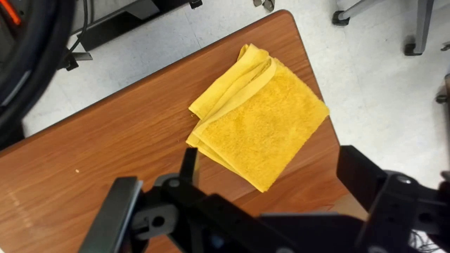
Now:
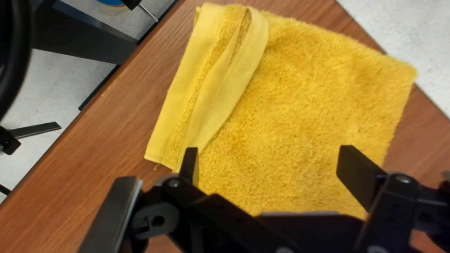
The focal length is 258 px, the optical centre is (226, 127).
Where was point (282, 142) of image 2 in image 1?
[260, 123]
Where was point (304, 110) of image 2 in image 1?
[276, 112]
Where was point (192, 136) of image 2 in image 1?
[219, 106]
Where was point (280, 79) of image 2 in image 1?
[271, 94]
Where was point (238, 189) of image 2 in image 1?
[231, 139]
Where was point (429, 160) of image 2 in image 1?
[321, 153]
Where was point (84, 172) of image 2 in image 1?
[152, 105]
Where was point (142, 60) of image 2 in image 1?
[206, 58]
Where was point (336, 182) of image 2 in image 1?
[278, 150]
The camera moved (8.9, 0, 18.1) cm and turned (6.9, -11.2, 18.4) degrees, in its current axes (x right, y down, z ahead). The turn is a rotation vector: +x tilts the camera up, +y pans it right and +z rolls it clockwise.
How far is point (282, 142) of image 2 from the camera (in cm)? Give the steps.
Match in image 1: (260, 123)
Lens distortion: small
With the camera's turn undone = (260, 123) rotated by (-6.9, 11.2, -18.4) degrees = (315, 135)
Parallax in x = 315 - 282 = 33 px
Pixels from centre = 315 - 226 = 89 px
Depth = (focal length * move right - pixels from centre * move ahead) / parallax = (258 * 8.9 - 89 * 18.1) / 33 = (2296.2 - 1610.9) / 33 = 685.3 / 33 = 20.8 cm
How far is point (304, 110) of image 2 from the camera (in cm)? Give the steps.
Match in image 1: (276, 112)
Lens distortion: small
With the camera's turn undone = (276, 112) rotated by (-6.9, 11.2, -18.4) degrees = (327, 118)
Parallax in x = 327 - 304 = 23 px
Pixels from centre = 327 - 226 = 101 px
Depth = (focal length * move right - pixels from centre * move ahead) / parallax = (258 * 8.9 - 101 * 18.1) / 23 = (2296.2 - 1828.1) / 23 = 468.1 / 23 = 20.4 cm
